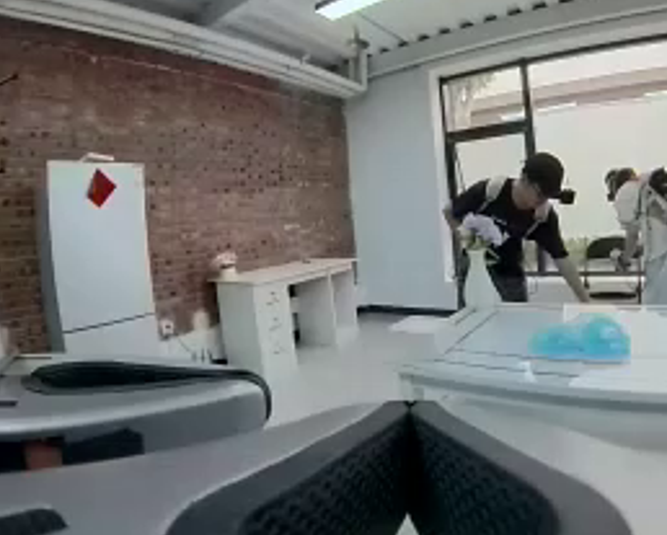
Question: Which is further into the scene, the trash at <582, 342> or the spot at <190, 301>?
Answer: the spot at <190, 301>

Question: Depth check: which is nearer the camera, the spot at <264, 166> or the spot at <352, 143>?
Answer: the spot at <264, 166>

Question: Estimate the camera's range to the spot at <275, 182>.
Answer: approximately 12.1 feet

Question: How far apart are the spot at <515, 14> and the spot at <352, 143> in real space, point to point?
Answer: approximately 7.5 feet

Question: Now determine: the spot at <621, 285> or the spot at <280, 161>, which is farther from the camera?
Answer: the spot at <280, 161>

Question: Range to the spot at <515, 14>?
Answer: approximately 9.4 feet

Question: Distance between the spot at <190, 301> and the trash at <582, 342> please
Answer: approximately 9.5 feet

